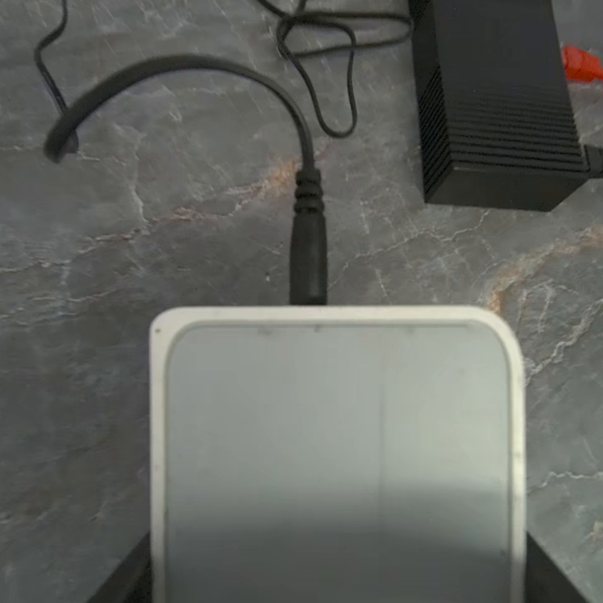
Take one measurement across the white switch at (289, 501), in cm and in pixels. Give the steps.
Actual size ≈ 6.5 cm
Opposite edges: (150, 501), (525, 501)
Size in pixels = 525 - 150 = 375 px
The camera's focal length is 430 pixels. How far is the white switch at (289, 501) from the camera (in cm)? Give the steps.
Distance = focal length · actual size / size in pixels = 430 · 6.5 / 375 = 7.5 cm
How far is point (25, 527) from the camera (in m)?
0.15
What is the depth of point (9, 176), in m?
0.17
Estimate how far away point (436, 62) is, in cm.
19.6
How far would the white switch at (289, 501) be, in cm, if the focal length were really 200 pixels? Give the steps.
Distance = focal length · actual size / size in pixels = 200 · 6.5 / 375 = 3.5 cm
